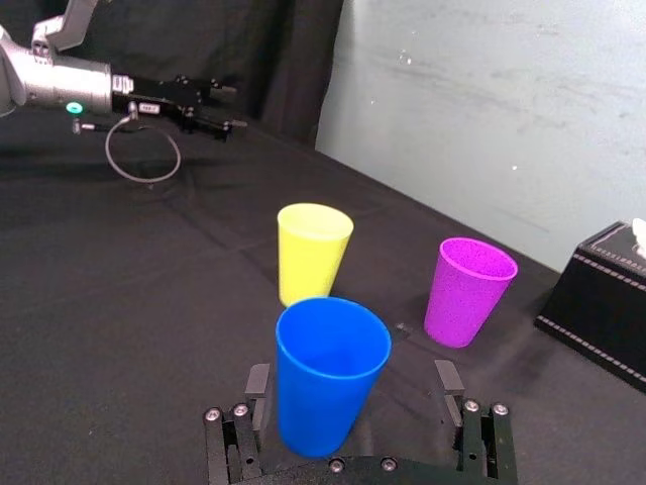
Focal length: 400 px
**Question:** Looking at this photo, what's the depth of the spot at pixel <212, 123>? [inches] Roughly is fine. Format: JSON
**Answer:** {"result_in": 18}

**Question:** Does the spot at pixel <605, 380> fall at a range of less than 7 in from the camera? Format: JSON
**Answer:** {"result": false}

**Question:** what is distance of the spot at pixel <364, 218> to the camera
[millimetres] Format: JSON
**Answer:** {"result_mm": 551}

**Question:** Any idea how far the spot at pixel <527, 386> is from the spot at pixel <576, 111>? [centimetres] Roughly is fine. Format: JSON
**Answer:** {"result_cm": 56}

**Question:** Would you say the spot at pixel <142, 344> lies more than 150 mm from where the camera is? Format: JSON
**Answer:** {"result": true}

